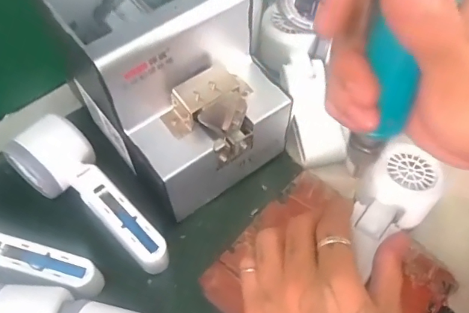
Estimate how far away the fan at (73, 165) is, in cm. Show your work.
Edge pixels: (26, 128), (167, 268)
Actual size ≈ 15.9 cm
Size in the image = √((167 - 26)² + (268 - 128)²) = 199 px
Focal length ≈ 450 px
Depth = focal length · actual size / size in the image = 450 · 15.9 / 199 = 36.0 cm
